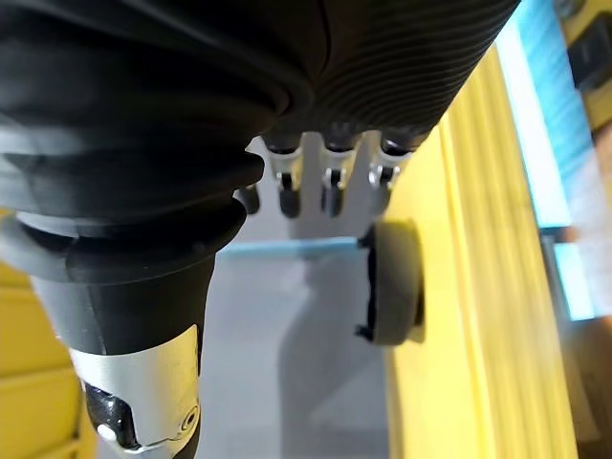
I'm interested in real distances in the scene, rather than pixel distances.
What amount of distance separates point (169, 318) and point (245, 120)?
0.053 meters

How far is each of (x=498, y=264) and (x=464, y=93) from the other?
16.0cm

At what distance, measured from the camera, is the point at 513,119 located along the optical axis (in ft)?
0.957

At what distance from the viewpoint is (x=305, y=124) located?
0.296 feet

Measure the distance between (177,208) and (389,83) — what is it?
0.203ft

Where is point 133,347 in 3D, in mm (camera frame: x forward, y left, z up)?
(75, 43, -28)

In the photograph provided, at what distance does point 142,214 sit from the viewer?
5.3cm

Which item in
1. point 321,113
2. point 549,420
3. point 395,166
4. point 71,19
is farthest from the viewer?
point 549,420

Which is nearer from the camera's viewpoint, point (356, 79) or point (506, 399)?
point (356, 79)

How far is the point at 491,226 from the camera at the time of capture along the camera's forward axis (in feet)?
0.817

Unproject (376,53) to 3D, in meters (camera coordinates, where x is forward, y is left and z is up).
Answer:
(0.065, -0.017, 0.042)

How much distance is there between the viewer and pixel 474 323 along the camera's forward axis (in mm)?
238

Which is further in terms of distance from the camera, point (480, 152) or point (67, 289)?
point (480, 152)

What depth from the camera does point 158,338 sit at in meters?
0.076

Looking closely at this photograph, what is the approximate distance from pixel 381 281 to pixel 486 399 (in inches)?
5.73

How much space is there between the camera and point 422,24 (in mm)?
60

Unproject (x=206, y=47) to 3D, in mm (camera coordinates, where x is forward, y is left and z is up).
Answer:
(46, 15, 31)

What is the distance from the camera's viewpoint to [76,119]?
0.043 m

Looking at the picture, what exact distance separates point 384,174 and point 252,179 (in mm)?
109

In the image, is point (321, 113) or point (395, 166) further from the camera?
point (395, 166)

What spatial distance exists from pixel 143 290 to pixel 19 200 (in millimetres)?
28

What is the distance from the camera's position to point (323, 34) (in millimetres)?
56

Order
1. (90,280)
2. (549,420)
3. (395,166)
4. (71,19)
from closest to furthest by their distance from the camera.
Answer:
1. (71,19)
2. (90,280)
3. (395,166)
4. (549,420)
